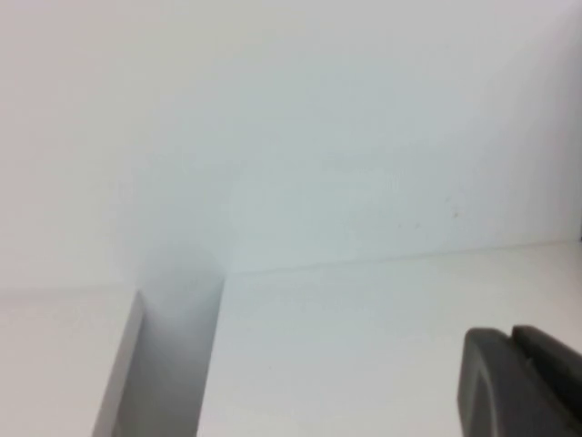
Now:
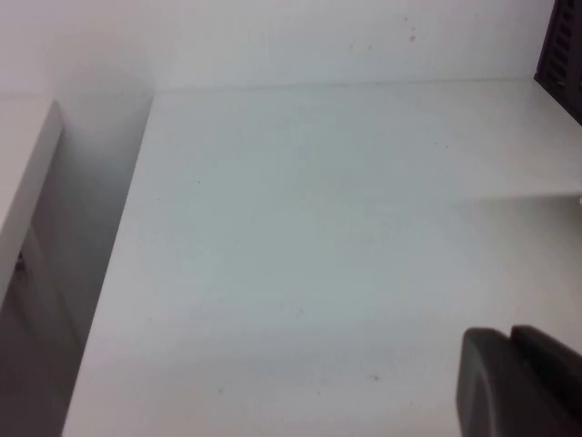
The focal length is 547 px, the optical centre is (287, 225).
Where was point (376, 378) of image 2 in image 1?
out of view
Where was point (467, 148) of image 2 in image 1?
[523, 318]
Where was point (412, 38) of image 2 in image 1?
[455, 214]
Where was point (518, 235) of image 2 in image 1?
out of view
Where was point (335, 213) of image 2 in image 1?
[400, 394]
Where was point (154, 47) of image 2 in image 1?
[225, 240]
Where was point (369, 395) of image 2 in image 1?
out of view
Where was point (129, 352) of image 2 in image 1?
out of view
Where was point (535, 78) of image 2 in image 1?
[579, 240]
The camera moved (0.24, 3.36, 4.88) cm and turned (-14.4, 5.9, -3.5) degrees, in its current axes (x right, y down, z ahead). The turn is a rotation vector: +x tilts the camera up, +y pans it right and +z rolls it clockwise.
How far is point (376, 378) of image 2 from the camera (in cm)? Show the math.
Match in image 1: out of view, so can't triangulate
Depth by eye ≈ 30.7 cm
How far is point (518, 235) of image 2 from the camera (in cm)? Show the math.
Match in image 1: out of view, so can't triangulate
Depth by eye ≈ 40.1 cm
